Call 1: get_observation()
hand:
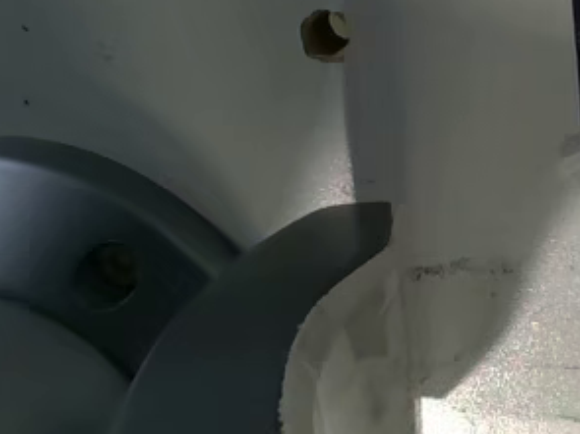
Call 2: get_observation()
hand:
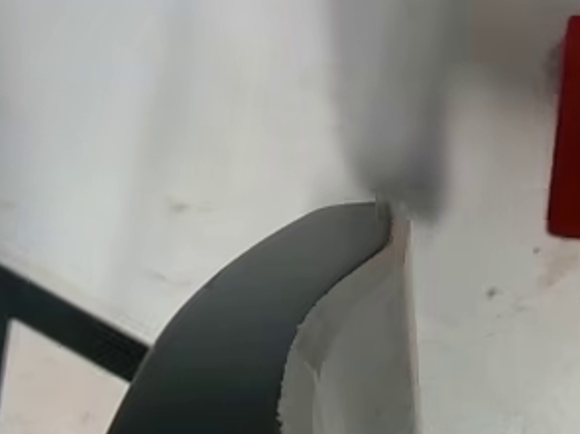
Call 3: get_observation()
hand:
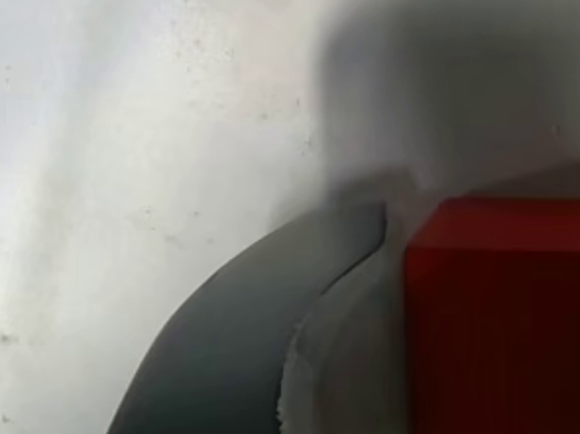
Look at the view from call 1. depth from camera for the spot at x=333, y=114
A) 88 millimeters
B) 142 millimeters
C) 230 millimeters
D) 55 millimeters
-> B)
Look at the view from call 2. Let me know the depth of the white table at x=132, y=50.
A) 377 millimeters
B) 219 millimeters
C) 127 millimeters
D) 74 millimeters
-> B)
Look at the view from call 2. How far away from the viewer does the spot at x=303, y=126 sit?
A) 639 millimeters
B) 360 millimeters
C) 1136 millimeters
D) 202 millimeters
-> D)
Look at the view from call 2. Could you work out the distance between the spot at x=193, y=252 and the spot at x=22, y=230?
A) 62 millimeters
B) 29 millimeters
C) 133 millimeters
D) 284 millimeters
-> A)
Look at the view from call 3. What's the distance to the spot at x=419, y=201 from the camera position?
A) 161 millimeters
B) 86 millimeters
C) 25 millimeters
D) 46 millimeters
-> A)
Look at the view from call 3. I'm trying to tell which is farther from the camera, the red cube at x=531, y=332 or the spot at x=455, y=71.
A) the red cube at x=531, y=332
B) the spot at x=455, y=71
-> B)
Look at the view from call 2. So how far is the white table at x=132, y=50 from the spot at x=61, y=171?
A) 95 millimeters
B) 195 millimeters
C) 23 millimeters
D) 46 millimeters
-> D)
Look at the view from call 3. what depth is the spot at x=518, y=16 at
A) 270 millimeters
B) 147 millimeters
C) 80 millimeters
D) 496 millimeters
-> B)
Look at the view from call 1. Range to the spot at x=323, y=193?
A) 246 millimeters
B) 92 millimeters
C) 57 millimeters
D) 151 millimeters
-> D)
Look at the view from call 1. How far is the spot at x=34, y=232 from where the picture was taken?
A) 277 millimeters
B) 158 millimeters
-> B)
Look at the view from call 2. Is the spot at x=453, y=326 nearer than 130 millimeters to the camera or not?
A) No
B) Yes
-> A)
